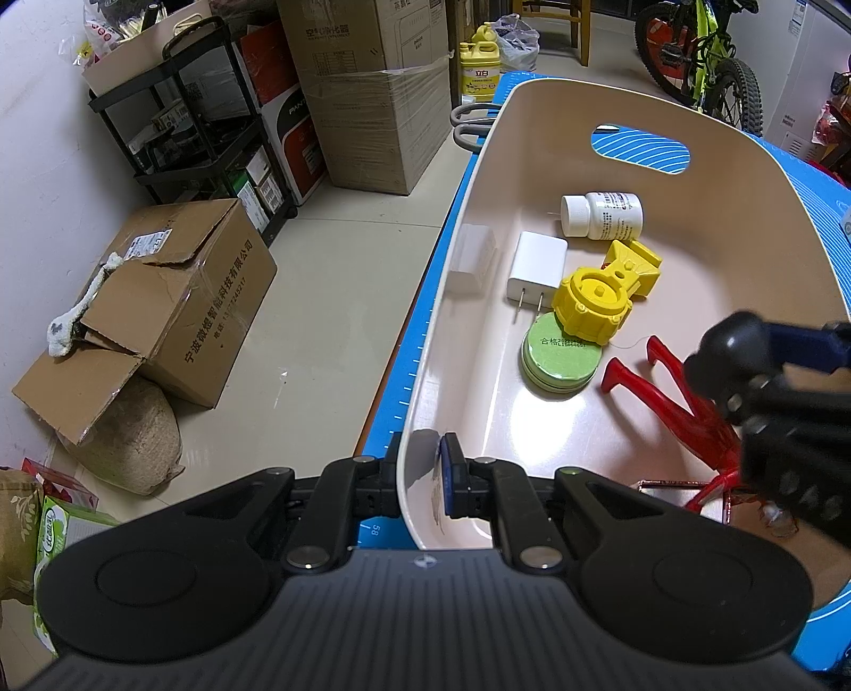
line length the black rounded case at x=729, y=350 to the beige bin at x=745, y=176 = 19.0 cm
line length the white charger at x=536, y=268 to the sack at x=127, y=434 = 74.8 cm
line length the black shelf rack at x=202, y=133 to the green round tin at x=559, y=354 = 83.0 cm
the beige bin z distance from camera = 20.0 cm
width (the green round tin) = 4.7 cm
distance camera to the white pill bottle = 26.0 cm
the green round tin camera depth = 22.3 cm
